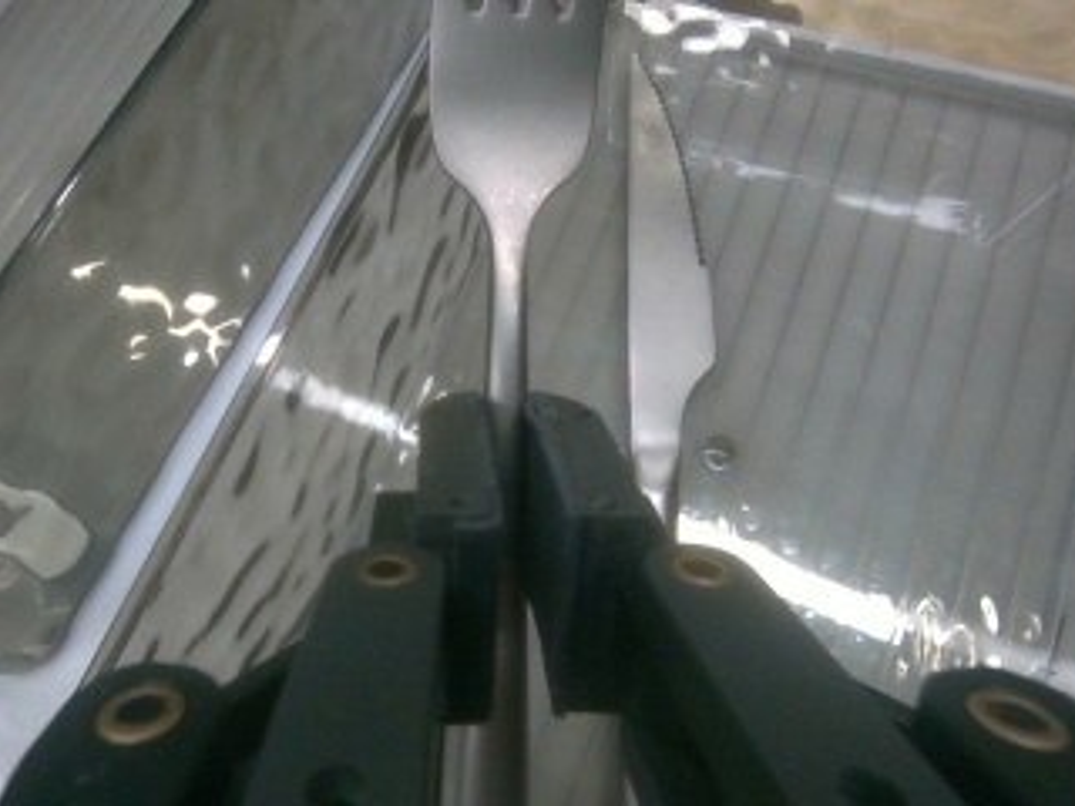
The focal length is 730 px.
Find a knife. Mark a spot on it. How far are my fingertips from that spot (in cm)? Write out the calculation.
Where the fingertips would meet: pixel (496, 446), depth: about 11.2 cm
Knife: pixel (670, 283), depth: about 18.6 cm
Forward = object depth - fingertip depth = 18.6 - 11.2 = 7.4 cm
Right of the fingertips: about 5.0 cm
Down from the fingertips: about -3.7 cm
Distance = sqrt(forward^2 + right^2 + down^2) = sqrt(7.4^2 + 5.0^2 + (-3.7)^2) = 9.7 cm
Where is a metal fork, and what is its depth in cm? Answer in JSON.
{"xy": [512, 45], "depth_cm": 9.1}
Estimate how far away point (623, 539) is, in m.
0.068
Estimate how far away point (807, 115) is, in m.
0.200
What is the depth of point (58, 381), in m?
0.145
